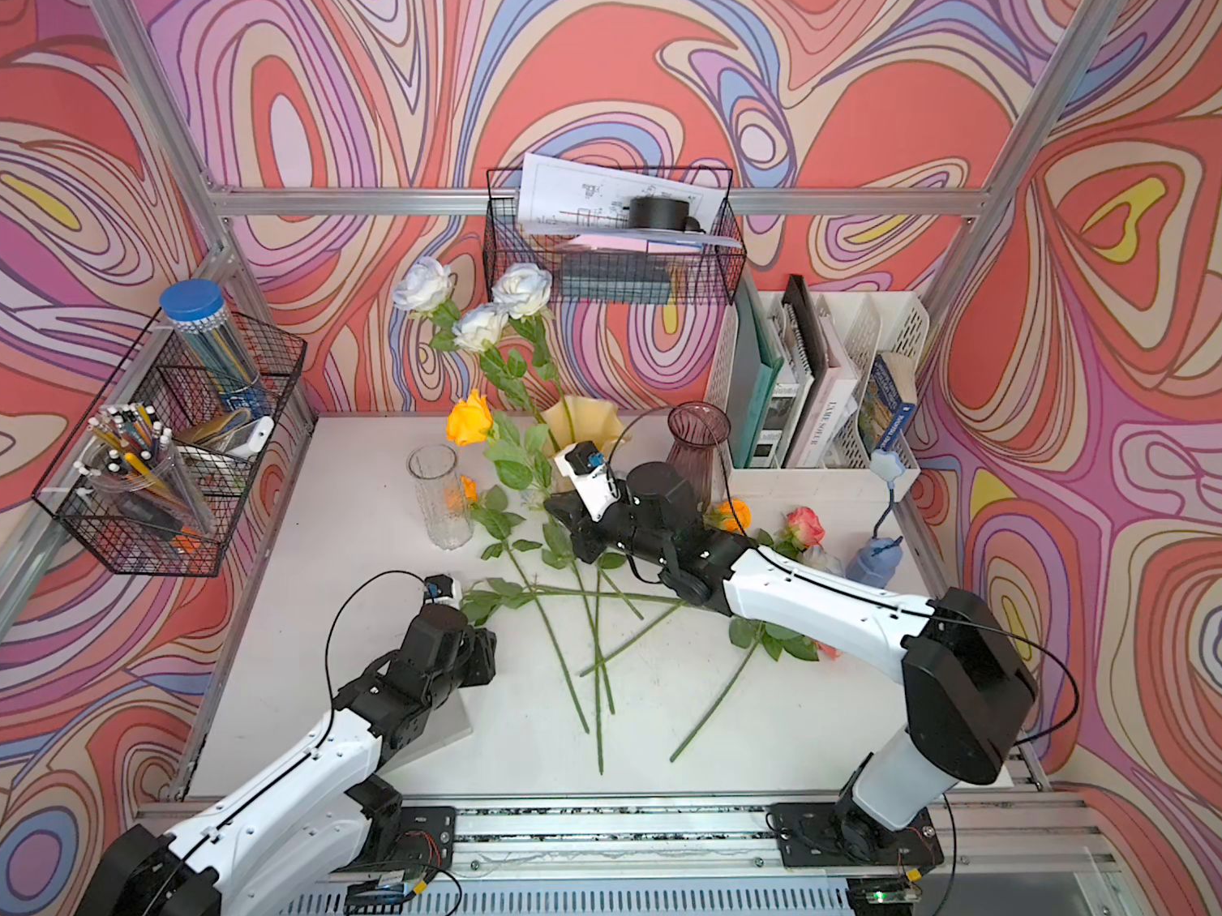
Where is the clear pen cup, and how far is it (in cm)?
(128, 455), 57.6 cm
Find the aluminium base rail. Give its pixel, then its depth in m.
(542, 867), 0.735 m
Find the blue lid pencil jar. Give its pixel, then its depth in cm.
(198, 307), 70.1 cm
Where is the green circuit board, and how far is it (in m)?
(372, 896), 0.734 m
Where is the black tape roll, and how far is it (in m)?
(673, 212), 0.837 m
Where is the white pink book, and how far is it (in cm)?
(836, 384), 89.3 cm
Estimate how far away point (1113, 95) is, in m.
0.727
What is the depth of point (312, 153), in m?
0.877
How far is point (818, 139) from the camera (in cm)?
87.4
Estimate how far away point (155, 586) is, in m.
0.827
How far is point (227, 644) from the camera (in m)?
0.967
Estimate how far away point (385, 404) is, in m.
1.249
